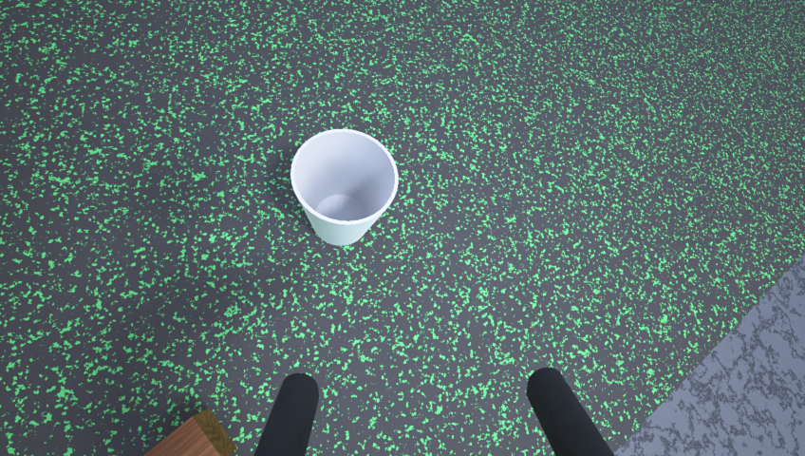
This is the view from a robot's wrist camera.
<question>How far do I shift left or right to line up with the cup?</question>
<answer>left 62 mm</answer>
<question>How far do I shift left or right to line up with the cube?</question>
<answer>left 164 mm</answer>
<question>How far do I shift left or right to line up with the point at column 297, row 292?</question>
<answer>left 109 mm</answer>
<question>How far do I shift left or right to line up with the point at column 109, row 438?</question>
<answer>left 251 mm</answer>
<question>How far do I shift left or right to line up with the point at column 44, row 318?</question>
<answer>left 322 mm</answer>
